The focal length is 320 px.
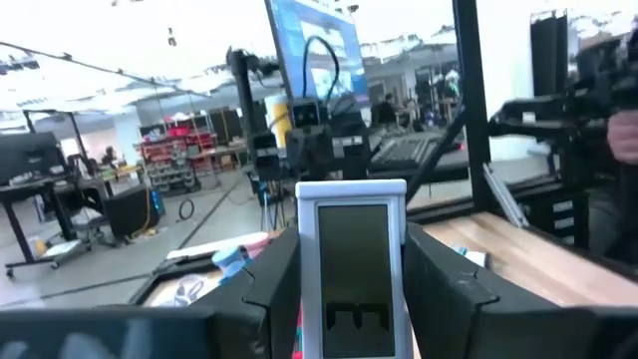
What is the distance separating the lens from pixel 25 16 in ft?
10.755

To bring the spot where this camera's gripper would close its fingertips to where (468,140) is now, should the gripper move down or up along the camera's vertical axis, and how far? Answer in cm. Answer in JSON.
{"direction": "up", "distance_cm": 10.9}

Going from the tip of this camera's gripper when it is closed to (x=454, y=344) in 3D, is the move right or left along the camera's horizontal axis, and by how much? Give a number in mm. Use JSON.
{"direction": "right", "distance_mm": 18}

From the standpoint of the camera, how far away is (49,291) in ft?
9.145

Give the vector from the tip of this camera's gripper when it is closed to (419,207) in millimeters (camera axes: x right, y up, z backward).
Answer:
(219, -41, -652)

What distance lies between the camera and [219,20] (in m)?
4.516

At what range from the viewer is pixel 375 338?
0.093 metres

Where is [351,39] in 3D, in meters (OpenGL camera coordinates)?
(0.129, 0.626, -1.408)

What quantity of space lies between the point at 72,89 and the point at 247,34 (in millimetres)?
2476

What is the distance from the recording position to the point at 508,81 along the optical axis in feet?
12.516

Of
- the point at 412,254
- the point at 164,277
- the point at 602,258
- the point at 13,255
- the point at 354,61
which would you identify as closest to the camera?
the point at 412,254

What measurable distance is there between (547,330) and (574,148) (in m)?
0.854

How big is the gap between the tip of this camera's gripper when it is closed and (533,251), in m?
0.531

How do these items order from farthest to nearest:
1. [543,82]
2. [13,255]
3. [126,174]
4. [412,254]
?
[126,174]
[543,82]
[13,255]
[412,254]

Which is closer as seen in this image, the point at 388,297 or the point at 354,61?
the point at 388,297

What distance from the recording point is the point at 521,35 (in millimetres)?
3679

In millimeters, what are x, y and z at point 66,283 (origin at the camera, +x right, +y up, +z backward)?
(-2319, -918, -2896)

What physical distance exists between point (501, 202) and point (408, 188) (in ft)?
0.614

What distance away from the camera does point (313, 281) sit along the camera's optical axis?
9.5 cm

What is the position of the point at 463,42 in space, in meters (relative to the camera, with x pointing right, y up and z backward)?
(0.282, 0.280, -0.641)

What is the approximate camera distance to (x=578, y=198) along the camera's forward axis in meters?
0.714

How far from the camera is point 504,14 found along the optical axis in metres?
3.662

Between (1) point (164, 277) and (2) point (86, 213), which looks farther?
(2) point (86, 213)

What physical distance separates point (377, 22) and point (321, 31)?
4116 mm

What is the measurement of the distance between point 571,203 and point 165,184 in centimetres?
505.7

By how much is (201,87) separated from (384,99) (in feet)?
9.092

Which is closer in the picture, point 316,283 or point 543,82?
point 316,283
